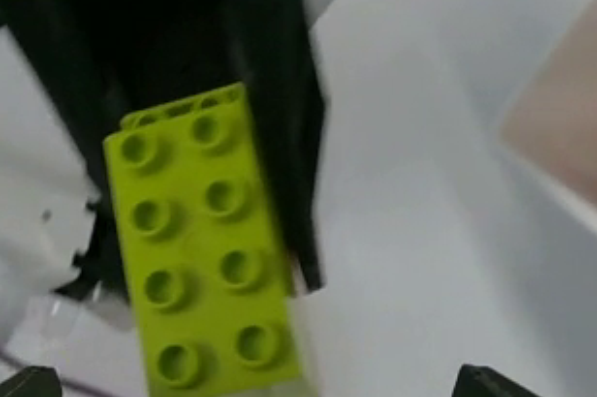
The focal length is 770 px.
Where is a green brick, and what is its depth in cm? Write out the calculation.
Pixel: (206, 264)
Endpoints: (126, 275), (279, 243)
Size in pixels = √((279 − 126)² + (275 − 243)²) = 156 px
True size ≈ 3.3 cm
Distance = focal length × true size / size in pixels = 770 × 3.3 / 156 = 16.3 cm
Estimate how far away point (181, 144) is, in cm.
17.0
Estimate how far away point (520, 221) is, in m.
0.45
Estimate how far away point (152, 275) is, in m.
0.16
